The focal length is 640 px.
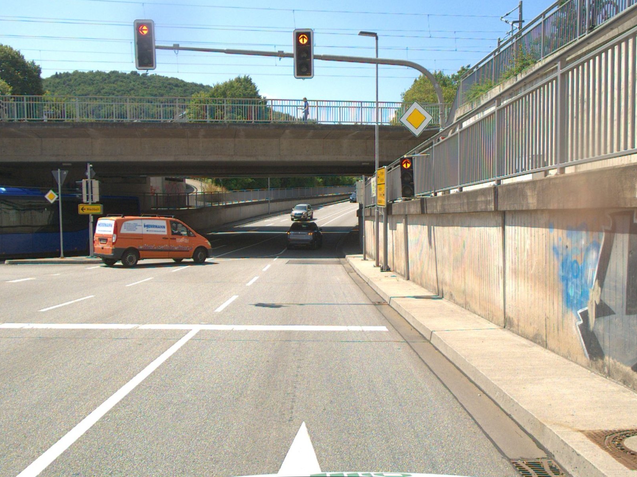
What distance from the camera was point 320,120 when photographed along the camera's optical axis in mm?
37141

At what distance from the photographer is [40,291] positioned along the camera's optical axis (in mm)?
16081

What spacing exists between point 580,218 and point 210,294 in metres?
10.1

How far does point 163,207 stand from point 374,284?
33.5 metres

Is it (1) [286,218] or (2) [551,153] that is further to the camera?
(1) [286,218]

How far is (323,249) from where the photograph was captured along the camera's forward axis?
125ft

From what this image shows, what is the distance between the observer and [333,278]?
20314 millimetres

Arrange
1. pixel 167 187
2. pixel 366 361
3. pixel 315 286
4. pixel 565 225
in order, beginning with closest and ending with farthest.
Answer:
pixel 565 225
pixel 366 361
pixel 315 286
pixel 167 187

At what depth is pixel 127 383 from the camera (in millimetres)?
6453

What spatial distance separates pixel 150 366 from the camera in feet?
23.7

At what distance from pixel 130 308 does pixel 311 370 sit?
6631 millimetres

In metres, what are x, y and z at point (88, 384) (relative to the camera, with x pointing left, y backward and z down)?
(2.31, -6.47, 1.40)

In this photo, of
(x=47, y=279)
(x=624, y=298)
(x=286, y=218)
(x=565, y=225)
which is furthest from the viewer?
(x=286, y=218)

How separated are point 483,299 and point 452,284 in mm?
2297

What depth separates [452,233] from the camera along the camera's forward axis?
1264cm

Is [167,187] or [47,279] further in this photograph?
[167,187]

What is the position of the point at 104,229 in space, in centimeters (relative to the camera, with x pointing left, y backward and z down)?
(821, -2469, -32)

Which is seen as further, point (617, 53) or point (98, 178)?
point (98, 178)

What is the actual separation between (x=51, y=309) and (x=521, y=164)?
9.07 meters

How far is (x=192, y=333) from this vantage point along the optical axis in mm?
9643

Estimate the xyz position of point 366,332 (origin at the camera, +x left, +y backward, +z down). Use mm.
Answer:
(-743, -9895, 1372)

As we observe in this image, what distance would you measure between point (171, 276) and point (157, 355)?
13.3 meters

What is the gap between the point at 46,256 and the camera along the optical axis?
109ft
